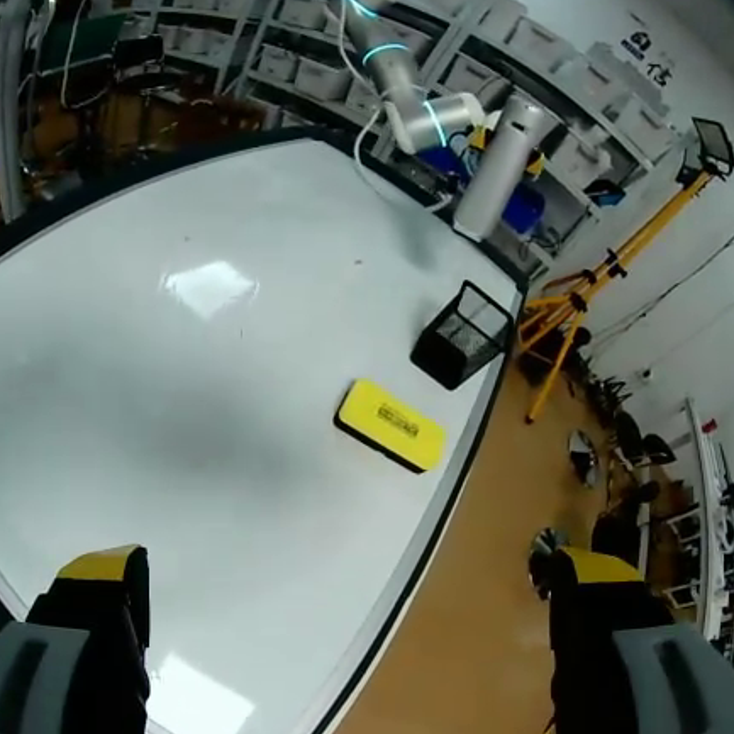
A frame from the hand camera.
Next: overall length of the yellow eraser @ (372, 416). Give it in cm. Digits only. 11.2
what depth is the yellow eraser @ (372, 416) at
Give it in cm. Digits only. 33.5
